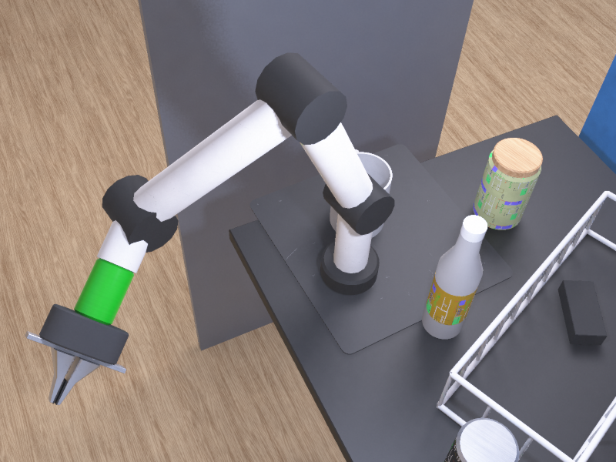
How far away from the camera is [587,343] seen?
1.059 m

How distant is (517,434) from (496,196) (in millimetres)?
363

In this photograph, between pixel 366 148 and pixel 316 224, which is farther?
pixel 366 148

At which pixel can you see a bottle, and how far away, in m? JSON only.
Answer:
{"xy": [455, 282], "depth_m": 0.948}

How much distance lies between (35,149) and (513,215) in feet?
6.197

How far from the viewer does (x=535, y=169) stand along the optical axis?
1.085 meters

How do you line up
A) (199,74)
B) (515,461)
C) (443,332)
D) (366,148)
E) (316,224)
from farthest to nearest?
(366,148), (199,74), (316,224), (443,332), (515,461)

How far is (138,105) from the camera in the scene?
268.0cm

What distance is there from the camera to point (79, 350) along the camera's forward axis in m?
0.852

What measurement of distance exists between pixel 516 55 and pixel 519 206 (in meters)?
1.978

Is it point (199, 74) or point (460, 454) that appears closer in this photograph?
point (460, 454)

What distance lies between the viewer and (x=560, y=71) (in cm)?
287.8

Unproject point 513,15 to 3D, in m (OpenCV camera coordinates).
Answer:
(0.877, -0.919, 3.099)

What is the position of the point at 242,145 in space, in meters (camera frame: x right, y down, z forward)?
(-0.070, -0.093, 0.786)

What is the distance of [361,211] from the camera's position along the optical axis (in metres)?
0.945

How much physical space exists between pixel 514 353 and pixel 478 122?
176.6 cm

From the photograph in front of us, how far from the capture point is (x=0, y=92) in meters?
2.702

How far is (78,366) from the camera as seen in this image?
0.862 metres
